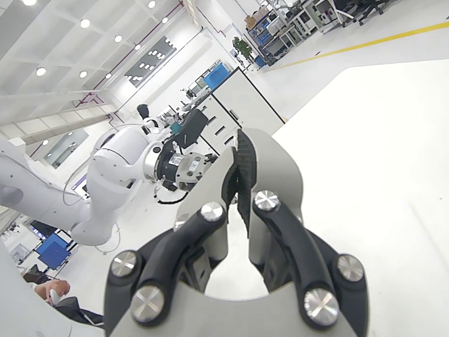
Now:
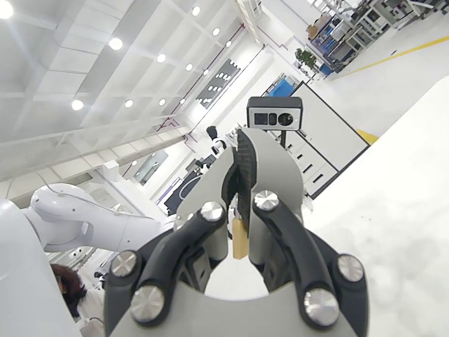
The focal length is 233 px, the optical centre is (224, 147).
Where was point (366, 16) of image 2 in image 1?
[299, 16]
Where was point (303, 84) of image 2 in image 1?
[238, 70]
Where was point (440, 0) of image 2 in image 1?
[360, 12]
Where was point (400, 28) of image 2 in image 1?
[325, 32]
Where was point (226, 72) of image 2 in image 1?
[161, 50]
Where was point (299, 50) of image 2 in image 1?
[236, 39]
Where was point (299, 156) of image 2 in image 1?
[231, 137]
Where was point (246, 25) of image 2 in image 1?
[185, 3]
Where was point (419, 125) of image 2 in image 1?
[323, 103]
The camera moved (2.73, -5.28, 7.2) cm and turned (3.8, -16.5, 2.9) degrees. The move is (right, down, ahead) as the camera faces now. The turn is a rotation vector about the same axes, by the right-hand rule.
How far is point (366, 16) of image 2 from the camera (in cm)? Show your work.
Match in image 1: (299, 16)
Lens distortion: too large to triangulate
Estimated depth ≈ 545.3 cm
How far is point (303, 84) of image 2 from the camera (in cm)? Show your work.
Match in image 1: (238, 70)
Lens distortion: small
Corrected for the turn = (238, 70) rotated by (-3.8, 16.5, -2.9) degrees = (304, 81)
Shift in y = 81 − 84 = -3 px, too small to triangulate
Estimated depth ≈ 234.5 cm
